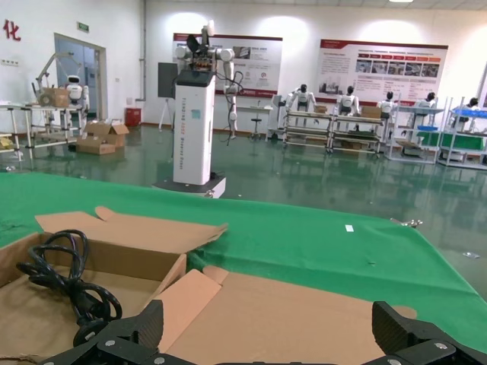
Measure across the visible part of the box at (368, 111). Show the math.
Actual size ≈ 37.5 cm
Edges: (361, 111), (380, 113)
Size in the image = √((380 − 361)² + (113 − 111)²) = 19 px
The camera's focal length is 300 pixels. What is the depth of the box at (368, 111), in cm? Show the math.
Depth = focal length × actual size ÷ size in the image = 300 × 37.5 ÷ 19 = 592.1 cm
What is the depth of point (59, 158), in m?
4.227
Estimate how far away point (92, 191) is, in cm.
82.1
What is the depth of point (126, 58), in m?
6.553
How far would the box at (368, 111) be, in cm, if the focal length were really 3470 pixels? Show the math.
Depth = focal length × actual size ÷ size in the image = 3470 × 37.5 ÷ 19 = 6848.7 cm
